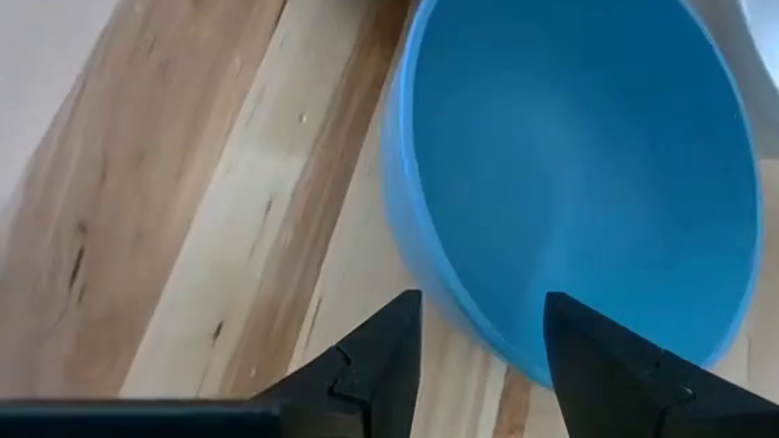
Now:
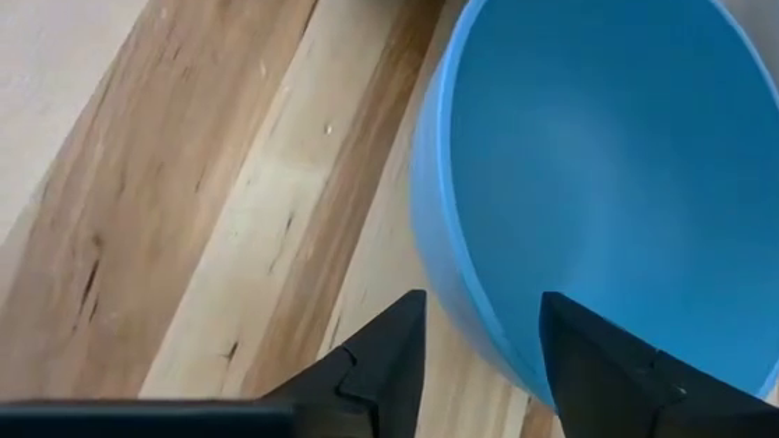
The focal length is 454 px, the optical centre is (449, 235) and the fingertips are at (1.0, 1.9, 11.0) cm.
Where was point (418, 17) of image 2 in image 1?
[388, 9]
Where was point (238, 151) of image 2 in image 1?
[216, 140]
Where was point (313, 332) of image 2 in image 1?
[295, 314]
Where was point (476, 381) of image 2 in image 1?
[455, 358]
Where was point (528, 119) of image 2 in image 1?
[497, 104]
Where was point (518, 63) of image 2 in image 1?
[485, 51]
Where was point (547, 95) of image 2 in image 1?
[515, 81]
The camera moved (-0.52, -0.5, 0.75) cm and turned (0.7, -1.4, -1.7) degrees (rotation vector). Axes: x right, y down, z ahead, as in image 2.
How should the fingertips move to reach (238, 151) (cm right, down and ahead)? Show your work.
Match in image 1: (216, 140)
Lens distortion: small
With the camera's turn undone = (216, 140) rotated by (-0.7, 1.4, 1.7) degrees = (233, 140)
Disparity in y = 140 - 151 = -11 px
Pixels from centre = 140 - 235 = -95 px
Depth = (focal length × move down - pixels from centre × move ahead) / disparity = (454 × (-0.5) - (-95) × 0.75) / (-11) = (-227 - (-71.25)) / (-11) = -155.75 / (-11) = 14.2 cm
Right of the camera = (x - centre x) × depth / focal length = (238 - 449) × 14.2 / 454 = -6.6 cm
Down from the camera = (y - centre y) × depth / focal length = (151 - 235) × 14.2 / 454 = -2.6 cm
Offset = (right, down, depth) - fingertips = (-6.6, -2.6, 14.2) - (1.0, 1.9, 11.0) = (-7.6, -4.5, 3.2) cm
Between the fingers? no
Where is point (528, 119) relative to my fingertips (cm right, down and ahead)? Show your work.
Match in image 1: (497, 104)
Lens distortion: small
With the camera's turn undone = (497, 104) rotated by (-0.7, 1.4, 1.7) degrees = (512, 111)
Disparity in x = 512 - 528 = -16 px
Pixels from centre = 512 - 449 = 63 px
Depth = (focal length × move right - pixels from centre × move ahead) / disparity = (454 × (-0.52) - 63 × 0.75) / (-16) = (-236.08 - 47.25) / (-16) = -283.33 / (-16) = 17.7 cm
Right of the camera = (x - centre x) × depth / focal length = (528 - 449) × 17.7 / 454 = 3.1 cm
Down from the camera = (y - centre y) × depth / focal length = (119 - 235) × 17.7 / 454 = -4.5 cm
Offset = (right, down, depth) - fingertips = (3.1, -4.5, 17.7) - (1.0, 1.9, 11.0) = (2.1, -6.4, 6.7) cm
Between the fingers? no
